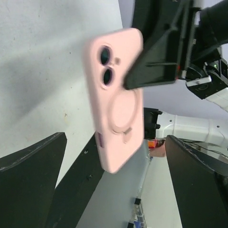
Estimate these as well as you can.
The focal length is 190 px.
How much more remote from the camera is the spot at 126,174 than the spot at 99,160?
212 millimetres
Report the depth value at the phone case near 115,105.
182 millimetres
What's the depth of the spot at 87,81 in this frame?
154 millimetres
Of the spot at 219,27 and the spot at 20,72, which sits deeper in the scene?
the spot at 20,72
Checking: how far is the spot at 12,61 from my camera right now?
277 millimetres
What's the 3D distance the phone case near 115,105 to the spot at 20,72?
189 millimetres
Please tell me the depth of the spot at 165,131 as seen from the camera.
515 millimetres
